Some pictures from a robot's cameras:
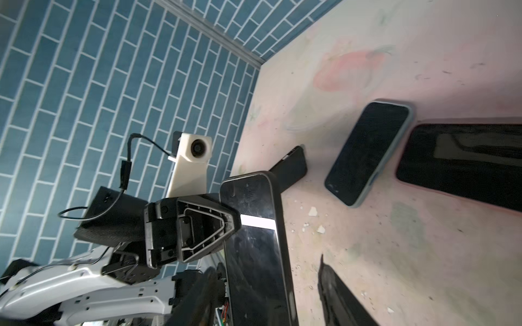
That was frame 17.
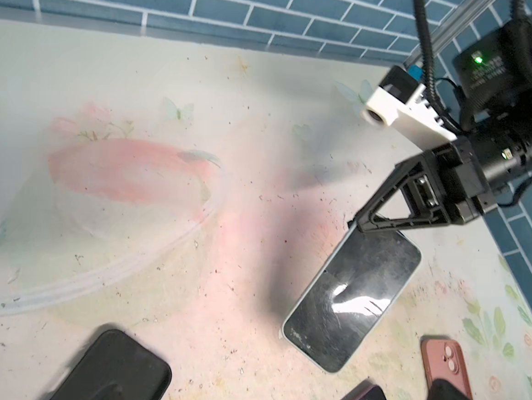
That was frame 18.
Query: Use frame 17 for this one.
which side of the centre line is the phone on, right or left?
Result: right
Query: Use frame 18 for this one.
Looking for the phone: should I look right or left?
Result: right
